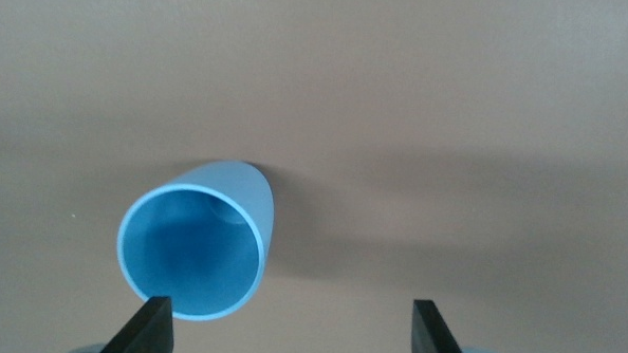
Distance from the fingertips to the light blue cup at [195, 238]: 14.4 centimeters.
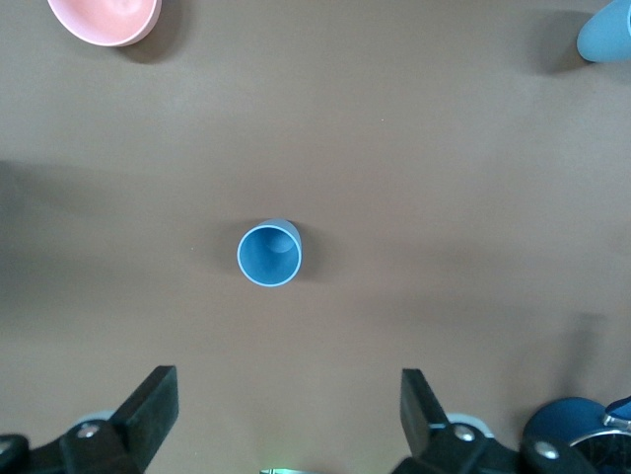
Distance from the fingertips to the light blue cup at [270, 249]: 41.5 centimeters.
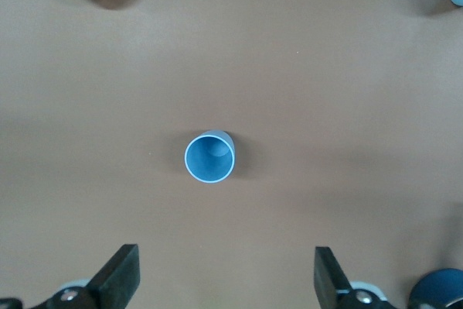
Distance from the fingertips to the light blue cup at [210, 152]: 41.8 centimeters.
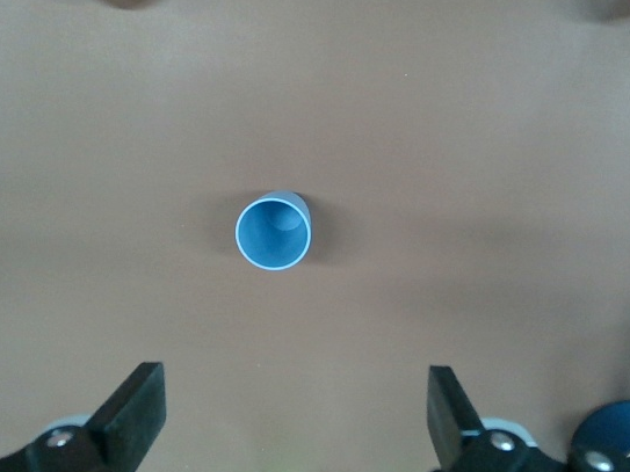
Distance from the fingertips to the light blue cup at [274, 225]: 41.7 centimeters.
